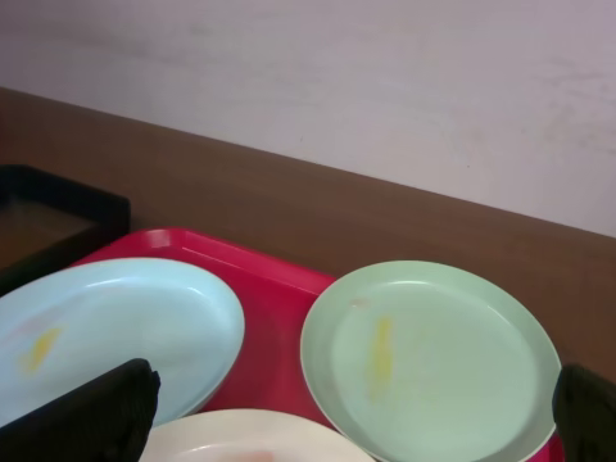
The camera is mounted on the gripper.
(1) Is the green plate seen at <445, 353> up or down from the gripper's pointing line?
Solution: down
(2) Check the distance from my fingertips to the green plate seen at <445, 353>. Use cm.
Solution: 24.0 cm
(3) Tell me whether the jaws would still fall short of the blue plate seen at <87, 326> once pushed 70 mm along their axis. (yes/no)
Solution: yes
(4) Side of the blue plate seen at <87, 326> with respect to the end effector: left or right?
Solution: left
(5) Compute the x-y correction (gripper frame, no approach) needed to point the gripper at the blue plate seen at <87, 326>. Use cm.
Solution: 19.5 cm left and 11.9 cm down
